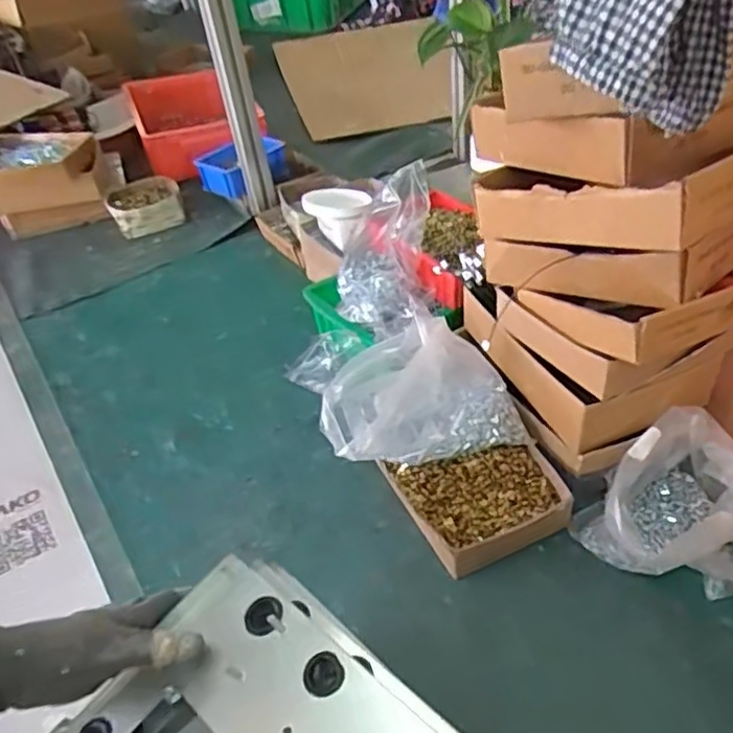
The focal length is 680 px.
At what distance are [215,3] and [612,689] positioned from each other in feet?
3.59

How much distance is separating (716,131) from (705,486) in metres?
0.35

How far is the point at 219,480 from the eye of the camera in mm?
802

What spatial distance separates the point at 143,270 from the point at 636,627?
3.080 feet

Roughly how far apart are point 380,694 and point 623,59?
405 mm

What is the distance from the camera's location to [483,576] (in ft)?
2.13

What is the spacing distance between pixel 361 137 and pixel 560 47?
3.731 ft

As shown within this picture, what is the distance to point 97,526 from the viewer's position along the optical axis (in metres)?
0.74

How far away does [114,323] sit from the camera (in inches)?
41.82

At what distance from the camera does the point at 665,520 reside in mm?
665

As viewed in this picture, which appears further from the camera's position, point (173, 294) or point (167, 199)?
point (167, 199)

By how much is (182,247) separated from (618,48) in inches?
38.16

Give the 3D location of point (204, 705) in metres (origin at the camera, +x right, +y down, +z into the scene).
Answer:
(-0.111, 0.233, 0.455)

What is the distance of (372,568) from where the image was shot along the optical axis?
0.68 meters

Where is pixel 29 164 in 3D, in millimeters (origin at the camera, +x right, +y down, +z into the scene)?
(-574, -341, 1254)

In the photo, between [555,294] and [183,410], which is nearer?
[555,294]

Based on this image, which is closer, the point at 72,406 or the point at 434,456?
the point at 434,456

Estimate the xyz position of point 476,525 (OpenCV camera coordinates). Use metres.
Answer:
(0.110, 0.159, 0.655)

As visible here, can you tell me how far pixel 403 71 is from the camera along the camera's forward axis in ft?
4.88

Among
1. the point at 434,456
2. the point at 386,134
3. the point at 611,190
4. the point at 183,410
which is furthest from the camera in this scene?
the point at 386,134

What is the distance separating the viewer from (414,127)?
1.48 m

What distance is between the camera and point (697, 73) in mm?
410

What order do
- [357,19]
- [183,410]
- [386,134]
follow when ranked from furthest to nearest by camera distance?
[357,19], [386,134], [183,410]
